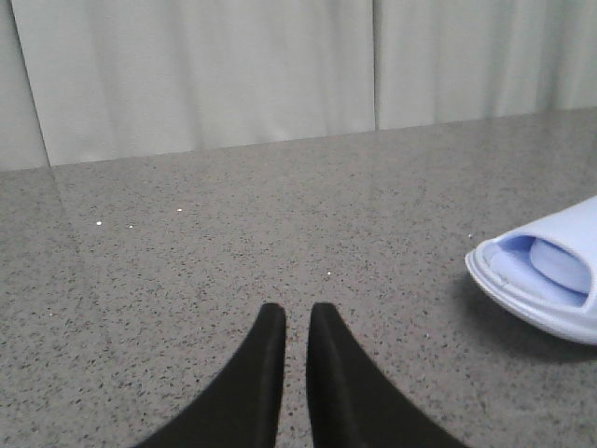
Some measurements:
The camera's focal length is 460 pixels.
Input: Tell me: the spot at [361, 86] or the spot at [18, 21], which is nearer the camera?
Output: The spot at [18, 21]
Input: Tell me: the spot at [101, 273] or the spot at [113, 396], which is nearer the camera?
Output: The spot at [113, 396]
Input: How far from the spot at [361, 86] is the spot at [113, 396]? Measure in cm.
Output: About 50.2 centimetres
